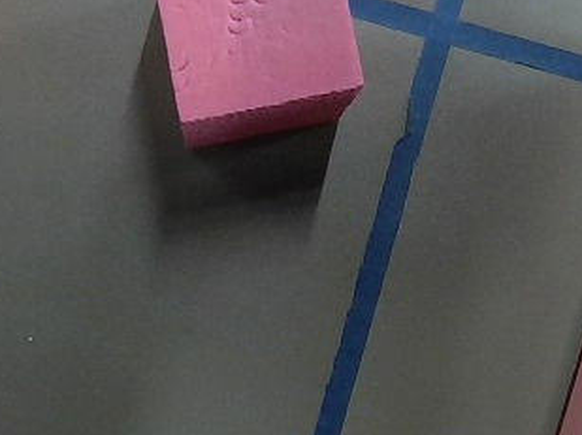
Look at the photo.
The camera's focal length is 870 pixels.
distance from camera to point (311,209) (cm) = 34
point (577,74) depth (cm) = 35
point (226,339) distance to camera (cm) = 33
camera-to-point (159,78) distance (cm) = 34
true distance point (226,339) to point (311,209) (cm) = 6
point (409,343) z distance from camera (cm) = 34
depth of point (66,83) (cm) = 33
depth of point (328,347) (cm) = 33
